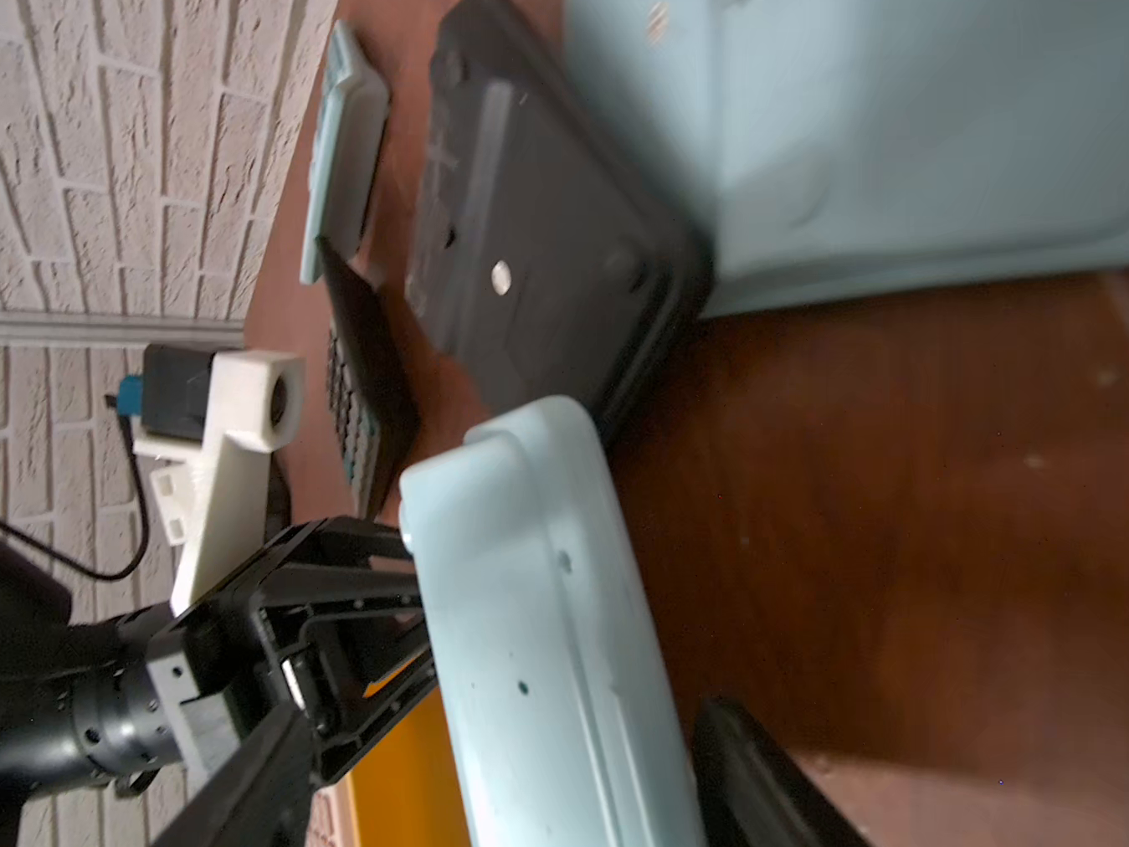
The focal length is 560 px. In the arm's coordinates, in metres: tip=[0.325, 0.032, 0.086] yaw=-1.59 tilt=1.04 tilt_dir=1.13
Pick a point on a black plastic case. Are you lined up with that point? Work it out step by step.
Black plastic case: pixel (560, 274)
Where the gripper would land if it went straight down: (785, 619)
Gap right in the image: about -0.043 m
Gap up in the image: about 0.078 m
Image right, in the arm's axes = (cos(yaw), sin(yaw)) = (cos(-1.59), sin(-1.59)) = (-0.019, -1.000)
Image up, in the arm's axes = (-sin(yaw), cos(yaw)) = (1.000, -0.019)
Move = gap right * image right + gap up * image up = -0.043 * (-0.019, -1.000) + 0.078 * (1.000, -0.019) = (0.079, 0.042) m
New position = tip + move = (0.325, 0.032) + (0.079, 0.042) = (0.404, 0.074) m
Distance to move = sqrt(0.079^2 + 0.042^2) = 0.089 m
Lined up (within 0.02 m)? 0.089 >= 0.02, so no
